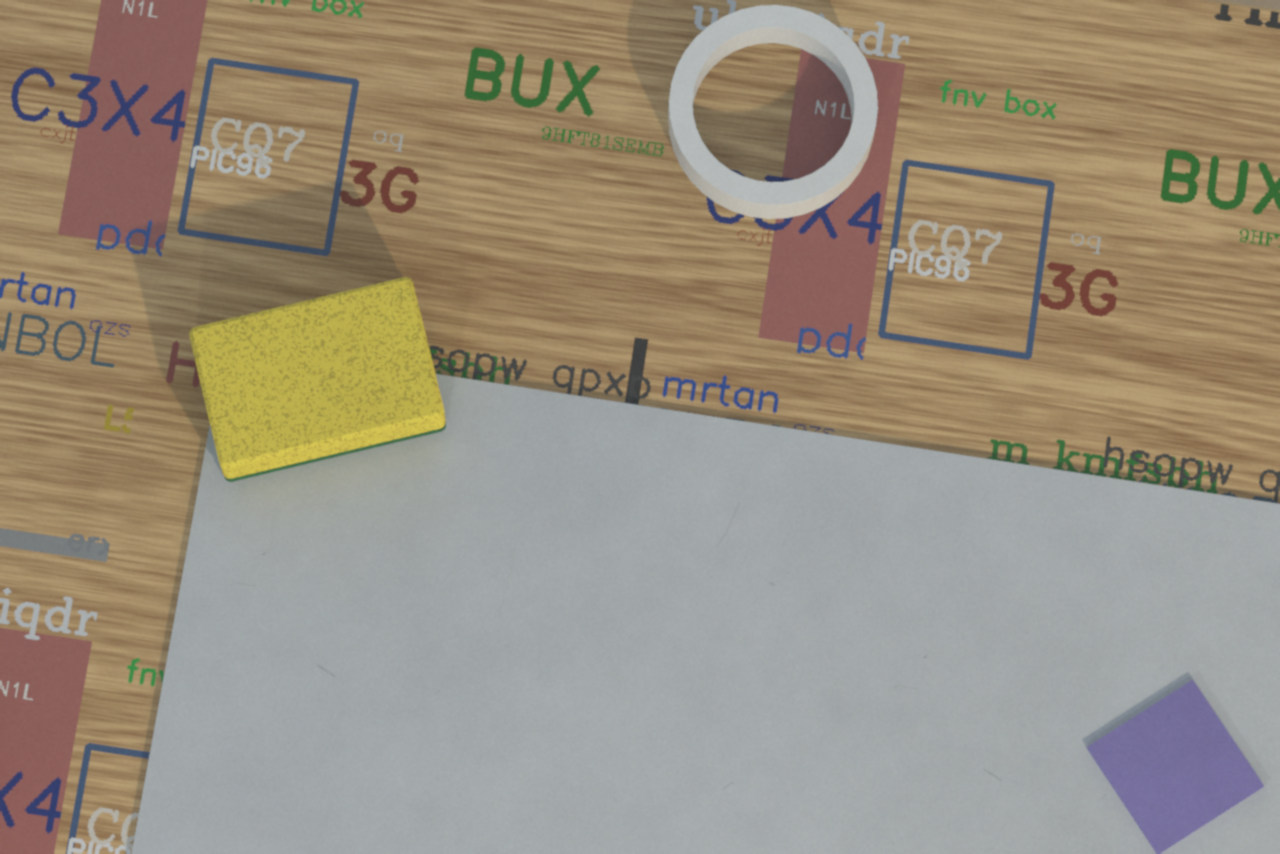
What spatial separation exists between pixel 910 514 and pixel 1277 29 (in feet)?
0.973

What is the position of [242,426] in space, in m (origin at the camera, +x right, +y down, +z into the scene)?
(-0.182, 0.000, 2.128)

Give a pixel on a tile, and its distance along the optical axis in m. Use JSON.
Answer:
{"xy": [1175, 767], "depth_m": 2.125}

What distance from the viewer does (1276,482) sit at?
2.162 meters

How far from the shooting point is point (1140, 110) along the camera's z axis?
2203 mm

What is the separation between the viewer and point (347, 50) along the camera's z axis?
2.206m

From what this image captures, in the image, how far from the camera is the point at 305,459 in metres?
2.146

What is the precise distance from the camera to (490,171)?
2.193m

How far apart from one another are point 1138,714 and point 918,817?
11.2 centimetres

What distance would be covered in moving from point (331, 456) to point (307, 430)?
0.029 m

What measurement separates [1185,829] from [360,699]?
1.251ft

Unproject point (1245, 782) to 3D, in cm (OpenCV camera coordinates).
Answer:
(27.7, 16.2, 212.4)

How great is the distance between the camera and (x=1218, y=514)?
2156 mm

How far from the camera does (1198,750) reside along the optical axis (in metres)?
2.127

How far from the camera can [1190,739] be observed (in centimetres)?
212.8
